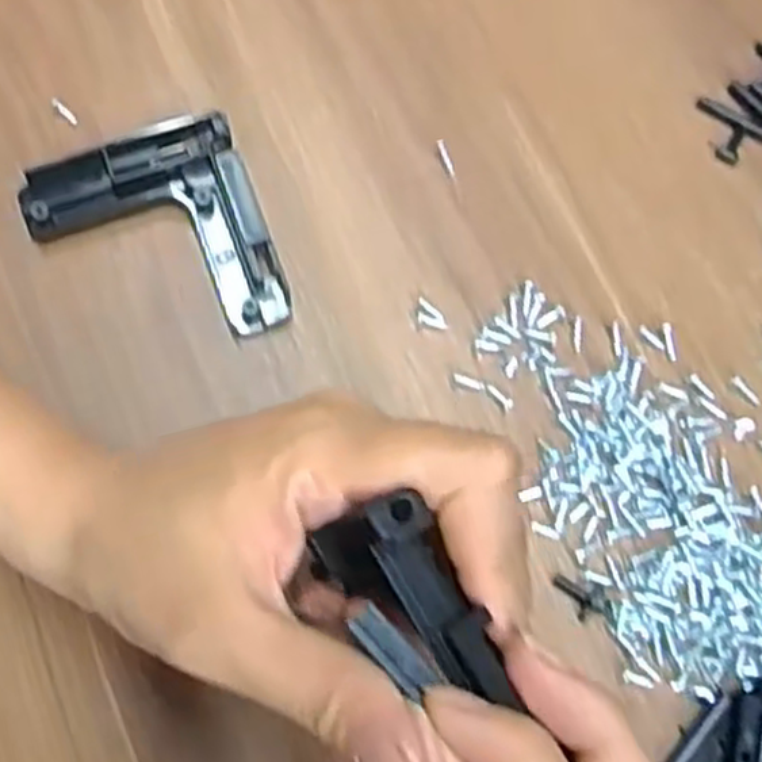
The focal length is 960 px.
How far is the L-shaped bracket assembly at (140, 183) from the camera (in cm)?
32.0
